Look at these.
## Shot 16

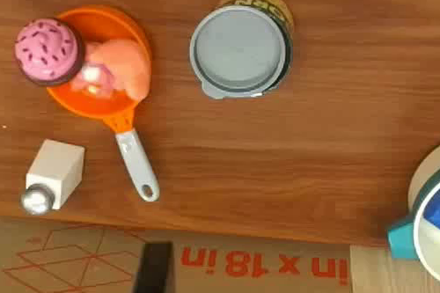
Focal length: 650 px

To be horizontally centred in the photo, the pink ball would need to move right.
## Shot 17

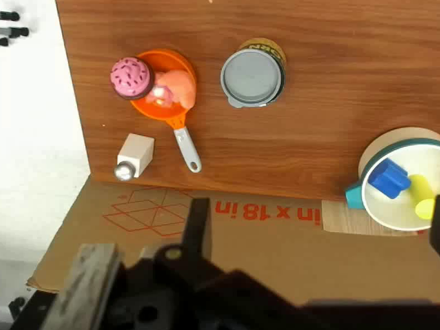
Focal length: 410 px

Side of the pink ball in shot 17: left.
